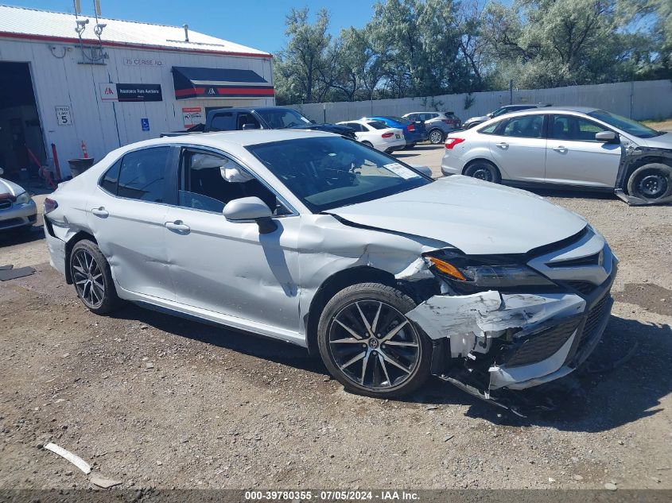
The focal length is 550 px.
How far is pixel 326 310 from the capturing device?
11.4 ft

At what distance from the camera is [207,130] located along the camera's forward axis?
45.2ft

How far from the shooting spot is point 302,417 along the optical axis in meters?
3.37

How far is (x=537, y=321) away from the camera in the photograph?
9.68ft

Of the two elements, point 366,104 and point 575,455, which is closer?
point 575,455

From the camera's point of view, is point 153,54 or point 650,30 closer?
point 153,54

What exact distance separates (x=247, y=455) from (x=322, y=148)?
2.48m

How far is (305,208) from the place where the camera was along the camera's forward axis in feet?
12.0

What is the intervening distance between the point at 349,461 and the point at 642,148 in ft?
24.7

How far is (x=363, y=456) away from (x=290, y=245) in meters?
1.38

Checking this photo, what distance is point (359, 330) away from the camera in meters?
3.43

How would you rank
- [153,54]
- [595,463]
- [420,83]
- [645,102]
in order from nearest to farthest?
[595,463] < [153,54] < [645,102] < [420,83]

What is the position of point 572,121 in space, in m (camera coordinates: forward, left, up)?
(9.01, -3.89, 2.13)

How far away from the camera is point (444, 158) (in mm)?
10406

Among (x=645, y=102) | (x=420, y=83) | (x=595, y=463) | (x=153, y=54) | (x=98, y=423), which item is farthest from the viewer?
(x=420, y=83)

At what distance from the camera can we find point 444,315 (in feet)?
10.0

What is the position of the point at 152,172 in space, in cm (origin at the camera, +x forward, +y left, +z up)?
(461, 155, 66)

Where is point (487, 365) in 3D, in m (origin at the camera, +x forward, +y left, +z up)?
(3.07, -0.85, -0.64)

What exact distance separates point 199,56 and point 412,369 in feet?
72.5

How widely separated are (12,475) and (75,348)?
1.71 meters

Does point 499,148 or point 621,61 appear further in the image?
point 621,61

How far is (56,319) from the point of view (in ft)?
17.2

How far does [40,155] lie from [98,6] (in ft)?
24.2
